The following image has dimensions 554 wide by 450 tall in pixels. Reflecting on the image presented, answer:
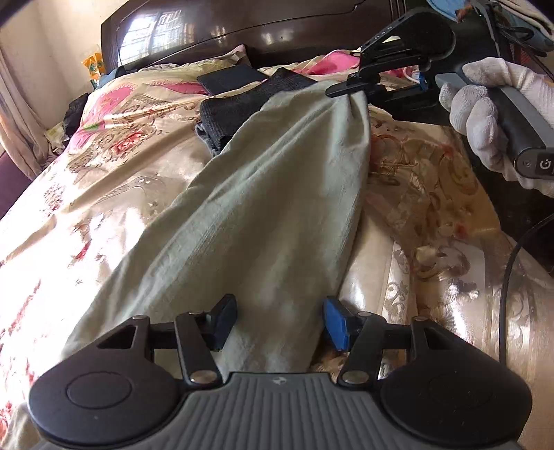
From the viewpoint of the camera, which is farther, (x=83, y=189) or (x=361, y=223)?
(x=83, y=189)

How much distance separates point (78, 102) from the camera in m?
1.094

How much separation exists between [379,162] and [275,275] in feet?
0.576

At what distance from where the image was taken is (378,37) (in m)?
0.150

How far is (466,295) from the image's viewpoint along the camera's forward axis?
0.430 feet

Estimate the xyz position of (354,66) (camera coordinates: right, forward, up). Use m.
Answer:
(0.151, 0.418, 0.349)

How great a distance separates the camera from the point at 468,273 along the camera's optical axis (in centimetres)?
14.2

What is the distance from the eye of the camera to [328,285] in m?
0.152

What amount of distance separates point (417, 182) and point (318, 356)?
0.197 m

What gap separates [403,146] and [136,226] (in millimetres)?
329

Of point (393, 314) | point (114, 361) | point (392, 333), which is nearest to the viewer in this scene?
point (114, 361)

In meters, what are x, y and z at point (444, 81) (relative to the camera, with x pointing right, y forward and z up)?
(0.126, 0.139, 0.122)

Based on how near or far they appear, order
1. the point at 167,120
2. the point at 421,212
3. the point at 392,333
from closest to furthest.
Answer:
the point at 392,333, the point at 421,212, the point at 167,120

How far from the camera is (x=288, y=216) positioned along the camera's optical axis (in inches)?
6.70

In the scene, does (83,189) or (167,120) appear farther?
(167,120)

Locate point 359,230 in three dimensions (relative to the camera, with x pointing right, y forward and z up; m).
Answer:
(0.056, 0.175, 0.007)

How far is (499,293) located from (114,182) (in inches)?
21.83

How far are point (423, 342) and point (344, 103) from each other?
0.216 metres

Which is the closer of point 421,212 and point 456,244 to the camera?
point 456,244

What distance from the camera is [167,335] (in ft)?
0.279

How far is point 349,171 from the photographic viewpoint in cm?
18.0

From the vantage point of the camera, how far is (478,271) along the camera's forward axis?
0.139 m

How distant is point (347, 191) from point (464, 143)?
24.5 cm
